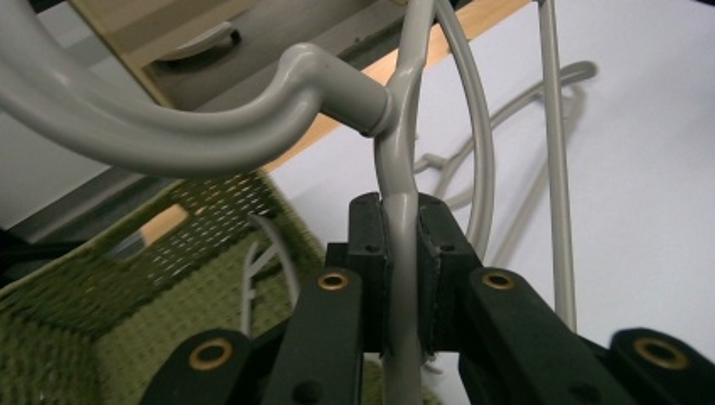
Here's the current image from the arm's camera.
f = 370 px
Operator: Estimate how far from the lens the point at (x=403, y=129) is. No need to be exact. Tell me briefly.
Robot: I'd estimate 4 in.
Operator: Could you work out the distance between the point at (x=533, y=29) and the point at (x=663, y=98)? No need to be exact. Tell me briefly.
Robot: My estimate is 8 in.
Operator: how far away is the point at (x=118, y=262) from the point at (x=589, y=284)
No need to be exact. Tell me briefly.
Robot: approx 18 in
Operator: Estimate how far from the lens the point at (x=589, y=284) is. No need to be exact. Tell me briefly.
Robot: 13 in or so.
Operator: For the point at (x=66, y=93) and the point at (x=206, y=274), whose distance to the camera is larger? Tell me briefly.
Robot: That would be the point at (x=206, y=274).
